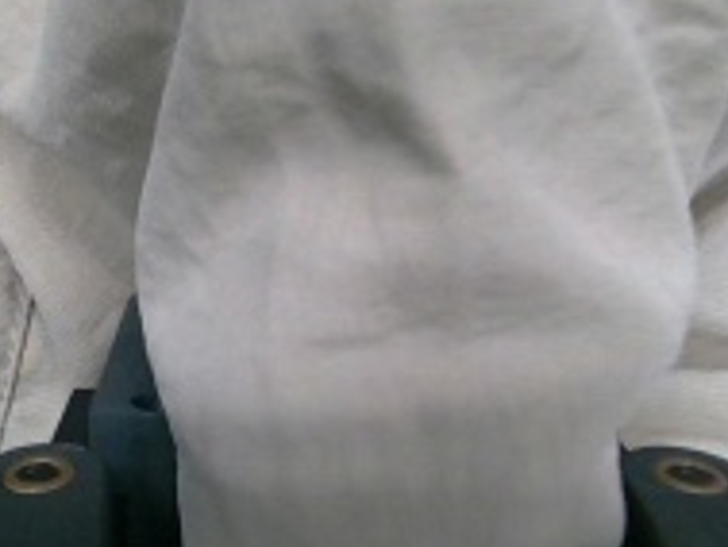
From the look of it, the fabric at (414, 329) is 6.3 cm from the camera.
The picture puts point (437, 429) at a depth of 6.3 cm.
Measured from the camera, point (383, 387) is 6.3 cm away.
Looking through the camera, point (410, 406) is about 6.3 cm away.
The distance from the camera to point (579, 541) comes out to 6.9 cm.
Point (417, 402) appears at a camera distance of 6.3 cm.
